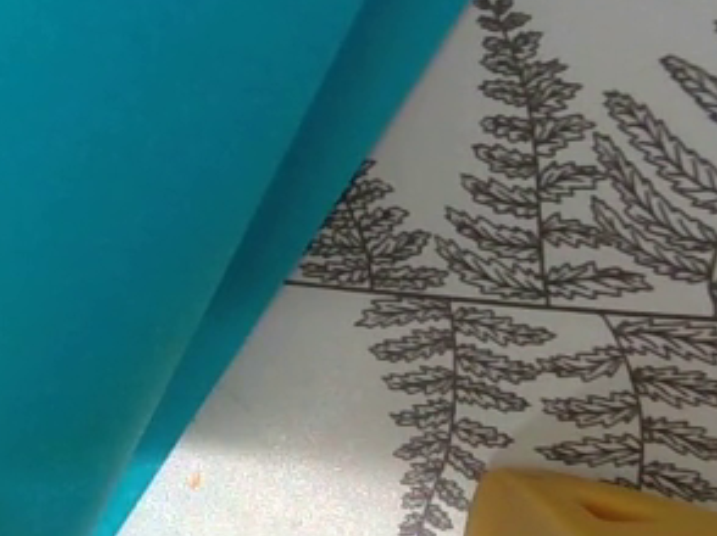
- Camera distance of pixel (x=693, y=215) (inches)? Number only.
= 3.3
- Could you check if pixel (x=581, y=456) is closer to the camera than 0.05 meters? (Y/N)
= N
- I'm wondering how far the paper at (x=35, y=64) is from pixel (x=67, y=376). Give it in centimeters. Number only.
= 2.9
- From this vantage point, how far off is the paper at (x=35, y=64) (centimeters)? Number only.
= 7.8
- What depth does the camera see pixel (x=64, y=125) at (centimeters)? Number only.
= 8.0
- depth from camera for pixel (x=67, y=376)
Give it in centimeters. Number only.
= 8.8
